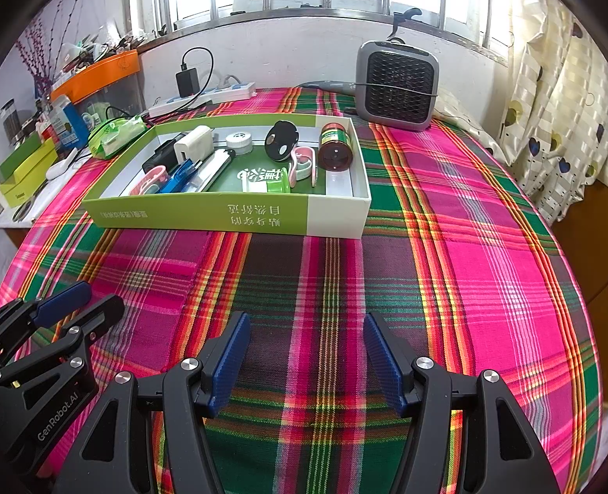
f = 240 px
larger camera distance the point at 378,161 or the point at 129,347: the point at 378,161
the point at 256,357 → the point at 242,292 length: 0.04 m
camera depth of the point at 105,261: 0.15 m
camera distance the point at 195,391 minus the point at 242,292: -0.07 m
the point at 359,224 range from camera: 0.15 m
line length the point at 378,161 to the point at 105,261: 0.28 m
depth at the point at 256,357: 0.11 m
